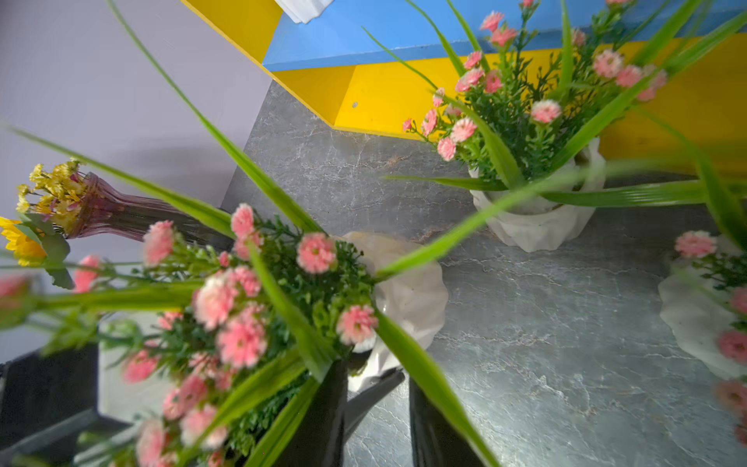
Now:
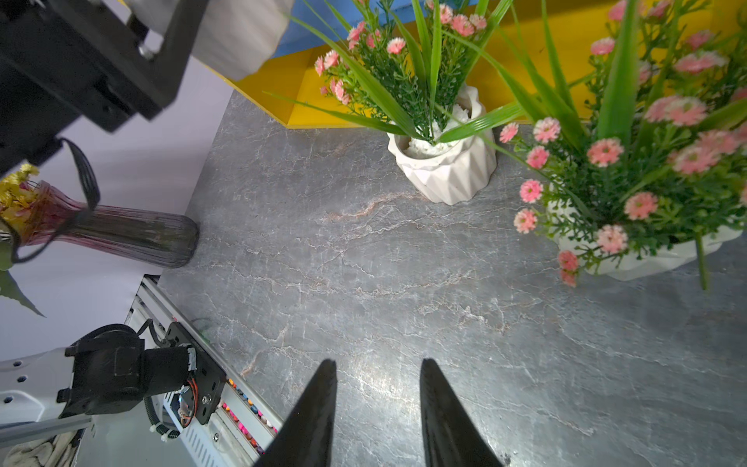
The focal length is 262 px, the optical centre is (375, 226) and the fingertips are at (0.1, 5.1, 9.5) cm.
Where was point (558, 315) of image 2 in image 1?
[665, 414]
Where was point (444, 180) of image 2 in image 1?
[536, 238]
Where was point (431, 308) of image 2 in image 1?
[497, 366]
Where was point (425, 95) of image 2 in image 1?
[553, 160]
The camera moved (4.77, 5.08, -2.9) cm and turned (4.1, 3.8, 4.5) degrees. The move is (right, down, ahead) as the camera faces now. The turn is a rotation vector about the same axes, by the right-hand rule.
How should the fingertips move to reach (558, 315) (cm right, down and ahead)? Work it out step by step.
Match in image 1: (665, 414)
Lens distortion: small
With the camera's turn undone = (665, 414) rotated by (-4.1, -3.8, -4.5) degrees = (656, 406)
Shift in x = 656 - 558 = 98 px
Pixels from centre = 656 - 375 = 281 px
Depth = (focal length × move right - pixels from centre × move ahead) / shift = (262 × 4.77 - 281 × (-2.9)) / 98 = (1249.74 - (-814.9)) / 98 = 2064.64 / 98 = 21.1 cm
Right of the camera ≈ 14.8 cm
Down from the camera ≈ 6.6 cm
Offset = (right, down, depth) - fingertips = (14.8, 6.6, 21.1) - (0.1, 5.1, 9.5) = (14.7, 1.5, 11.6) cm
If I closed now, would that point be between the fingertips? no
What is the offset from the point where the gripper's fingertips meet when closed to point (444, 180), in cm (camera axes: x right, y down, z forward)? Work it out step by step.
Match in image 1: (536, 238)
Lens distortion: small
With the camera's turn undone = (536, 238) rotated by (-4.1, -3.8, -4.5) degrees = (515, 244)
Shift in x = 515 - 444 = 71 px
Pixels from centre = 515 - 375 = 140 px
Depth = (focal length × move right - pixels from centre × move ahead) / shift = (262 × 4.77 - 140 × (-2.9)) / 71 = (1249.74 - (-406)) / 71 = 1655.74 / 71 = 23.3 cm
Right of the camera ≈ 6.1 cm
Down from the camera ≈ -3.8 cm
Offset = (right, down, depth) - fingertips = (6.1, -3.8, 23.3) - (0.1, 5.1, 9.5) = (6.0, -8.9, 13.8) cm
If I closed now, would that point be between the fingertips? no
